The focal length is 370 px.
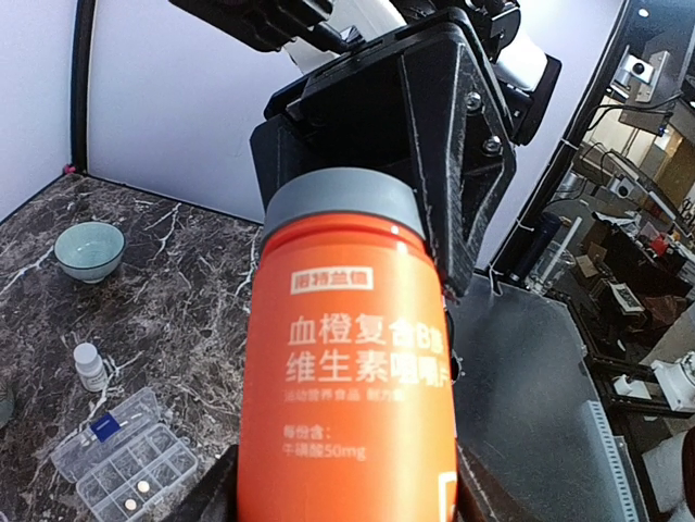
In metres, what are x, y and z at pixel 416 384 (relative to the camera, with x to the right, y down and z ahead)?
(0.015, 0.024, 0.070)

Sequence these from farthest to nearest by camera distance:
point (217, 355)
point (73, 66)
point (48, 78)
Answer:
point (73, 66) → point (48, 78) → point (217, 355)

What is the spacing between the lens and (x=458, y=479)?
0.239ft

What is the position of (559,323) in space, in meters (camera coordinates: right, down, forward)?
(0.527, 0.144, 0.775)

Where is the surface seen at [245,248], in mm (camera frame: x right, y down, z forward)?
(-166, -26, 655)

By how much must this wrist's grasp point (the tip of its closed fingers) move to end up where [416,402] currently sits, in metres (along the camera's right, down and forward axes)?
(0.013, -0.027, -0.024)

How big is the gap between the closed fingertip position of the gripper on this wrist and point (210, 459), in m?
0.339

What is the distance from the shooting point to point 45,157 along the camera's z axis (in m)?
0.600

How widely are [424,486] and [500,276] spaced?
847mm

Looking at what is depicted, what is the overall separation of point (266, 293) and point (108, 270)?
0.485m

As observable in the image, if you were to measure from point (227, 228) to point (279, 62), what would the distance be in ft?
1.068

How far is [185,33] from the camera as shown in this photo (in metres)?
0.575

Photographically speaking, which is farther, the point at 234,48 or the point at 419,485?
the point at 234,48

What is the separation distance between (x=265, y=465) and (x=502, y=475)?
51.0 centimetres

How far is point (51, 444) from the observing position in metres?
0.289

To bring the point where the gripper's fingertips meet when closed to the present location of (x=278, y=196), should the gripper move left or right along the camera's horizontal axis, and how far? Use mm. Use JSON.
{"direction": "left", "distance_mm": 19}

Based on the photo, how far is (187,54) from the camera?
23.63 inches

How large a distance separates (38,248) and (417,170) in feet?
2.131

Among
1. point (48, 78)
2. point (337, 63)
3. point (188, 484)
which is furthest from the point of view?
point (48, 78)

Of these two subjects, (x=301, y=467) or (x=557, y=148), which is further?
(x=557, y=148)

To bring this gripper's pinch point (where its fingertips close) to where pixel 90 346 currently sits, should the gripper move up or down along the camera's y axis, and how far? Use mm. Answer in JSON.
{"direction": "down", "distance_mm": 38}

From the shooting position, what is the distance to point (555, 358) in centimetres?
66.8

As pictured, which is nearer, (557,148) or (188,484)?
(188,484)

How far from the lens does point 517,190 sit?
71.2 cm

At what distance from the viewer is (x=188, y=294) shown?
53.0 centimetres

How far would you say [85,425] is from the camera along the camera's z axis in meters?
0.324

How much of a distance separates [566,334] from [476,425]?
0.424m
